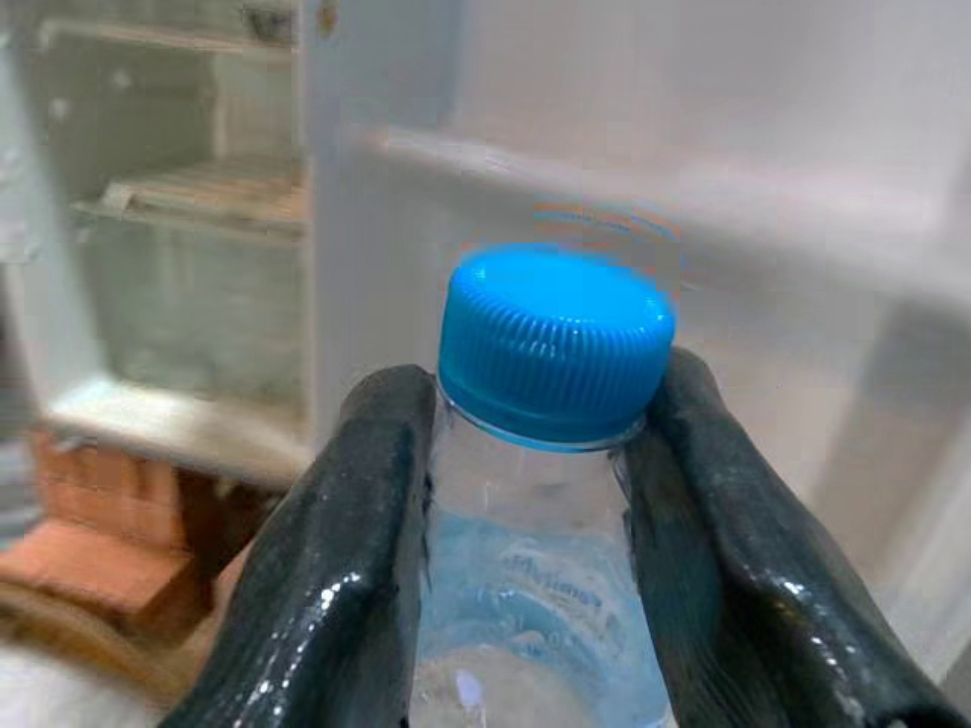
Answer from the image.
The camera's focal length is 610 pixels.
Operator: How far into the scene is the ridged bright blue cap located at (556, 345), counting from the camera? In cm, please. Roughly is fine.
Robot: Approximately 7 centimeters.
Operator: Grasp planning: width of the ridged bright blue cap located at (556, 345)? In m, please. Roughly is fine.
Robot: That'd be about 0.03 meters.
